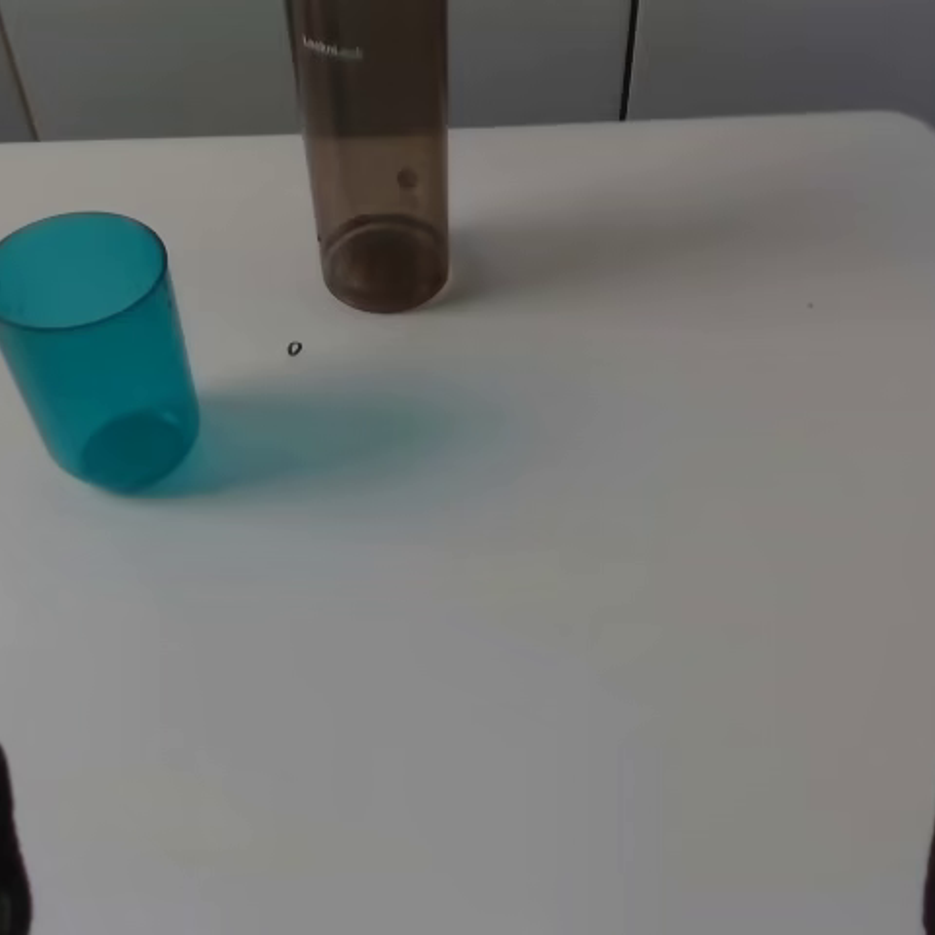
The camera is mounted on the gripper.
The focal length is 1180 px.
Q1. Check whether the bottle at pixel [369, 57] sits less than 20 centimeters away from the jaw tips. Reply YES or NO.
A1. NO.

